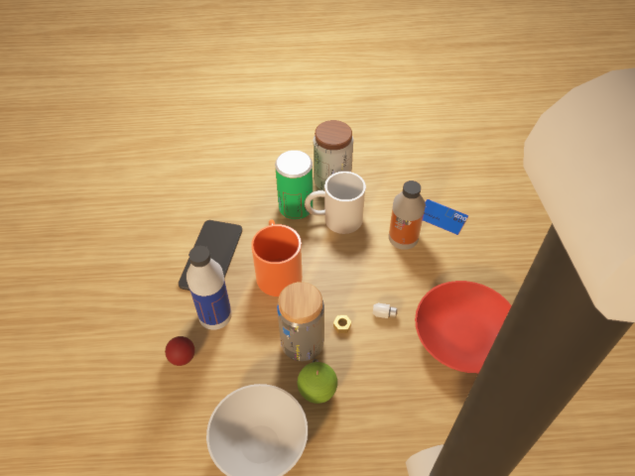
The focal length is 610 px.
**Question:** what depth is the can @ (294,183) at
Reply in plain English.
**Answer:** Its depth is about 1.071m.

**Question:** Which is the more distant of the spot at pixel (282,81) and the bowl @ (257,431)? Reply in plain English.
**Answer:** The spot at pixel (282,81) is further.

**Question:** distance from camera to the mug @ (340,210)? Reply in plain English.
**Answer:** I'd estimate 1.081m.

